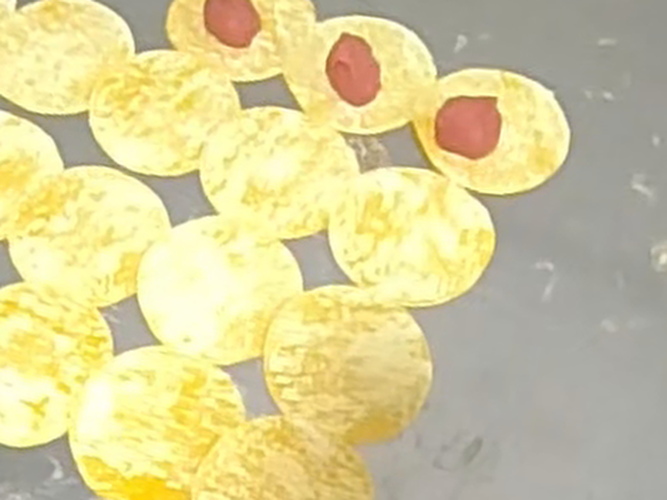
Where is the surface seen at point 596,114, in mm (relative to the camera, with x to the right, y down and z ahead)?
(146, -75, 643)

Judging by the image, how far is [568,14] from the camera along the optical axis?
67.6 cm

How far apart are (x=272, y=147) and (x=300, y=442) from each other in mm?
171

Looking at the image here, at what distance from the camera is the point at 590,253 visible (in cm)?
59.9

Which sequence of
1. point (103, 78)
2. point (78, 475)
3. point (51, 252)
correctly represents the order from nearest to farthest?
point (78, 475), point (51, 252), point (103, 78)

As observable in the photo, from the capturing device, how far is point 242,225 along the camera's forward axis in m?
0.583

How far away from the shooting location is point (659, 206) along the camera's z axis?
0.619 metres

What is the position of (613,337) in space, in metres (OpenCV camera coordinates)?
(0.141, 0.045, 0.577)

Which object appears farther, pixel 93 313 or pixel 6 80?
pixel 6 80

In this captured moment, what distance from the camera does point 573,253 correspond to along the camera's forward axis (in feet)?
1.959

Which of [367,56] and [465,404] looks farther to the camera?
[367,56]

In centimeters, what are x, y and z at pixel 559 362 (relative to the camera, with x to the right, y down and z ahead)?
(11.3, 5.7, 56.6)

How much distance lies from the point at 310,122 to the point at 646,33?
0.692 feet

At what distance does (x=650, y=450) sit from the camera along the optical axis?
0.550 meters

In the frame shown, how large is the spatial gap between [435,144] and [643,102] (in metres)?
0.125

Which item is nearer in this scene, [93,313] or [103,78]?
[93,313]

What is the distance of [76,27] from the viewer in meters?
0.634

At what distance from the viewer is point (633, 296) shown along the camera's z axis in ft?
1.933

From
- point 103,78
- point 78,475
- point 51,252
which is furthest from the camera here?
point 103,78

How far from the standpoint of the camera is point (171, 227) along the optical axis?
0.579 metres

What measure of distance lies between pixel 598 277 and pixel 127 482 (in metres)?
0.266

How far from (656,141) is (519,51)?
92 mm
